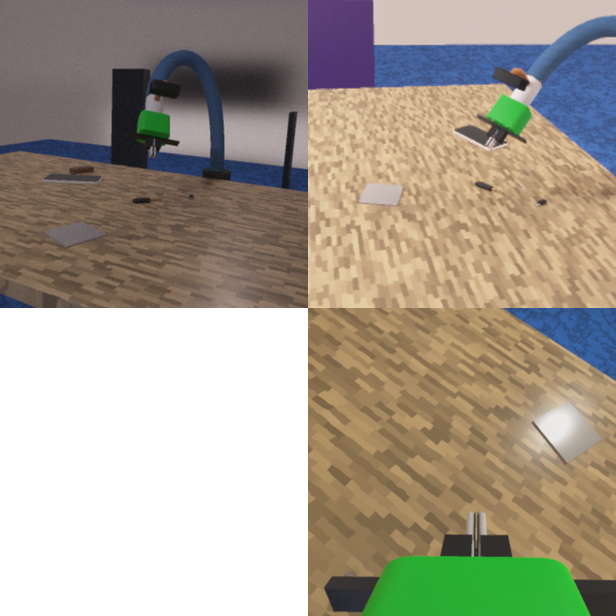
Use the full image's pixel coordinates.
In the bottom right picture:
Q1. Please estimate how far the spot at (411, 412) lies from the tile near (567, 431). Answer in a sentence.
A1. From the spot at (411, 412) to the tile near (567, 431) it is 232 mm.

Q2. What's the z-distance of the tile near (567, 431) from the camera? Answer in a sentence.
A2. The camera's distance to the tile near (567, 431) comes out to 303 mm.

Q3. which is deeper the spot at (512, 312) or the spot at (380, 532)
Answer in a sentence.
A3. Between the spot at (512, 312) and the spot at (380, 532), the more distant from the lens is the spot at (512, 312).

Q4. camera to the spot at (505, 507) distance pls
Answer in a sentence.
A4. The range from the camera to the spot at (505, 507) is 255 mm.

Q5. If you stretched a string from the spot at (562, 512) straight to the spot at (316, 386), how long would it be? Answer in a sentence.
A5. The segment joining the spot at (562, 512) and the spot at (316, 386) has a length of 369 mm.

Q6. Would you say the spot at (562, 512) lies more than 500 mm from where the camera is?
A6. No

Q7. Quick one: depth of the spot at (411, 412)? Answer in a sentence.
A7. The scene depth at the spot at (411, 412) is 291 mm.

